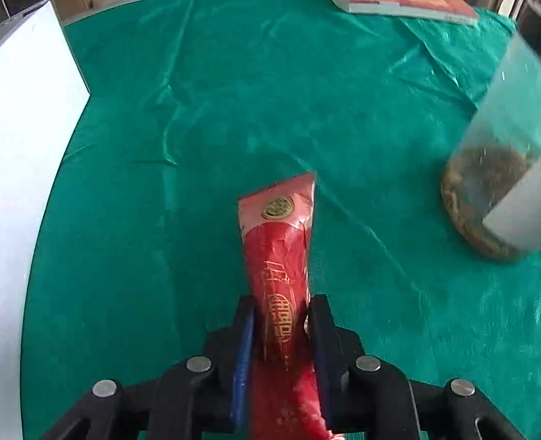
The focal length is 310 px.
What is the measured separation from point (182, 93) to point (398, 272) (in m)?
0.184

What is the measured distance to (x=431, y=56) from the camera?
0.800ft

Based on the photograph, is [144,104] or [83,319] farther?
[144,104]

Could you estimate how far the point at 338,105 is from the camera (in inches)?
7.82

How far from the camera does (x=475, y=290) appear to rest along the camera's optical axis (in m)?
0.134

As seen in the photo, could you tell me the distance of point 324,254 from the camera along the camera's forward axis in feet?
0.479

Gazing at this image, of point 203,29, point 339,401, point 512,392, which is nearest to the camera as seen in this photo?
point 339,401

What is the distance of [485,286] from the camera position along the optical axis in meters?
0.134

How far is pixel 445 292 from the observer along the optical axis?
0.134m

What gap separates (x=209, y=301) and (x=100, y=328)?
5.8 cm

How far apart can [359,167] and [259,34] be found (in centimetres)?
17.3

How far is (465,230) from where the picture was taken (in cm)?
14.7

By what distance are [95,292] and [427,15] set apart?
439 millimetres

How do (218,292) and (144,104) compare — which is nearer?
(218,292)

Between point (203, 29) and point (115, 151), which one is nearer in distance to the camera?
point (115, 151)

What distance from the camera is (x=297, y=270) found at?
110mm

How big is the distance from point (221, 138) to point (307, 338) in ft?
0.421

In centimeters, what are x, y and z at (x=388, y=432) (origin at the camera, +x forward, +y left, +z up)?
(5.1, -2.4, -4.4)

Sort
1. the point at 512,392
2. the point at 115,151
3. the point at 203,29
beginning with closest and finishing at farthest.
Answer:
the point at 512,392, the point at 115,151, the point at 203,29

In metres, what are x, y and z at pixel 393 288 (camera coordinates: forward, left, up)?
(0.137, -0.057, -0.032)

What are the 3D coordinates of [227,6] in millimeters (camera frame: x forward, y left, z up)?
(294, 50, 240)

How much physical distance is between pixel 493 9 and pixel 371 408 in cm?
299.8

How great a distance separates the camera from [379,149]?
17.9 centimetres
